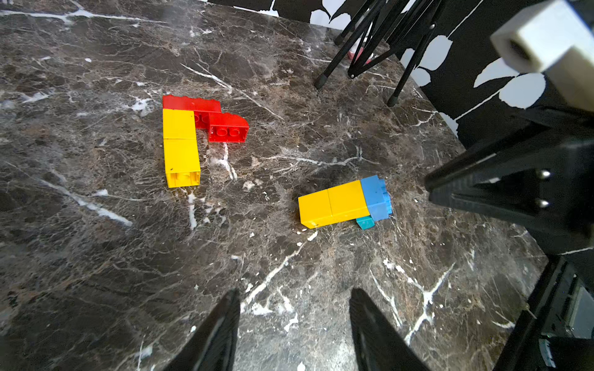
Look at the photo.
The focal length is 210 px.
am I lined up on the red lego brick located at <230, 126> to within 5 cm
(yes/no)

No.

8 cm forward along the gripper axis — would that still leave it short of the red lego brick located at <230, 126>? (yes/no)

Yes.

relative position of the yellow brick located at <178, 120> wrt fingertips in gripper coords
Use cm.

left by 12.6, then up by 3.9, then forward by 17.4

